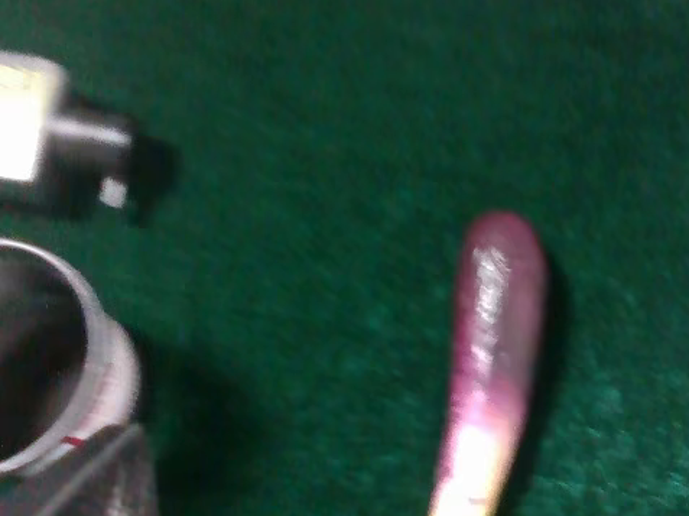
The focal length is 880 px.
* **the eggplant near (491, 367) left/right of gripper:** Right
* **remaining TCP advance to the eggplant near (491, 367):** 246 mm
